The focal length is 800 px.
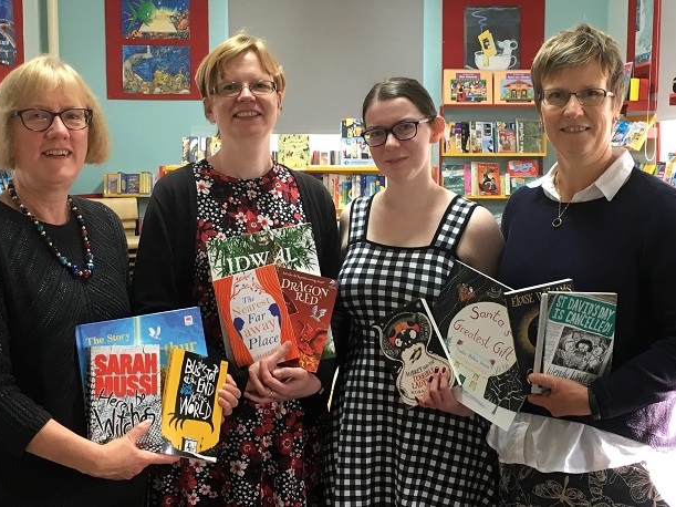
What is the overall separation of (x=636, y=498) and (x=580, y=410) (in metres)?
0.24

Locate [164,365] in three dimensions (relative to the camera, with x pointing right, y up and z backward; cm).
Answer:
(-37, -24, -167)

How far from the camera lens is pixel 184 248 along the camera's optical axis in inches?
78.9

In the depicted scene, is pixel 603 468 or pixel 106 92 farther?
pixel 106 92

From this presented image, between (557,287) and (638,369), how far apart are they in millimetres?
237

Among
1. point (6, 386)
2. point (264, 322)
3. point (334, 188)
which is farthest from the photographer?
point (334, 188)

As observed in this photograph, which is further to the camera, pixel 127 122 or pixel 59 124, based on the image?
pixel 127 122

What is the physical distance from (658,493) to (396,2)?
798 centimetres

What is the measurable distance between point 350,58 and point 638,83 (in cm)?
318

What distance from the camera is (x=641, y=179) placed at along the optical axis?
176 centimetres

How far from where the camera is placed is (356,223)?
2.16 metres

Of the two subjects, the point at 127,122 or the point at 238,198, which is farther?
the point at 127,122

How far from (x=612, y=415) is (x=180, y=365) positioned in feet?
2.99

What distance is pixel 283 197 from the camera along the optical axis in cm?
210

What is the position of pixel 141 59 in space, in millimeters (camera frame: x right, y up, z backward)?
(-2285, 2252, -9223)

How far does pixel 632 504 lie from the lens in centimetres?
171

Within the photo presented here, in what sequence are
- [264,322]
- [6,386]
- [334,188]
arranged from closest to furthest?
1. [6,386]
2. [264,322]
3. [334,188]

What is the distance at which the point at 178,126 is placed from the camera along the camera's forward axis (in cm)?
930

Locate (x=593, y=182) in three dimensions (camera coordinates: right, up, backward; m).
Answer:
(0.58, 0.16, -1.80)

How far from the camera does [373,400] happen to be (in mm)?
2012

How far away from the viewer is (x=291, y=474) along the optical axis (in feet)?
6.66

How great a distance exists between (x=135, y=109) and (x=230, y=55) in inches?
301

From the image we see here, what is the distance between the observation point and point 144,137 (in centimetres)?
929
